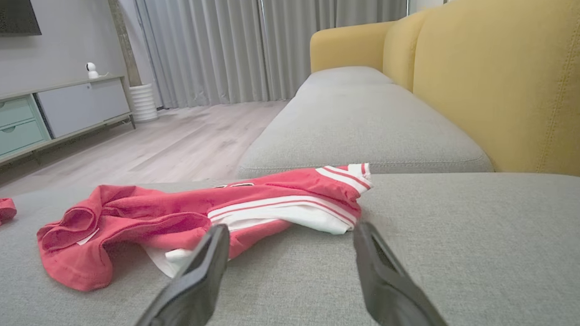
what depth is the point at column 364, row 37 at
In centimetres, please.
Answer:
268.0 centimetres
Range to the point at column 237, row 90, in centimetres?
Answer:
392.9 centimetres
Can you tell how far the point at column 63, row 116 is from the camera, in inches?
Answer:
88.1 inches
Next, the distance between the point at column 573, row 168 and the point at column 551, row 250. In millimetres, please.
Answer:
361 millimetres
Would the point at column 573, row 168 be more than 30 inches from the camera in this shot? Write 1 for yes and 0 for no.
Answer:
0
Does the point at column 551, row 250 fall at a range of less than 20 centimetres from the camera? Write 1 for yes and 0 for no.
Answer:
0
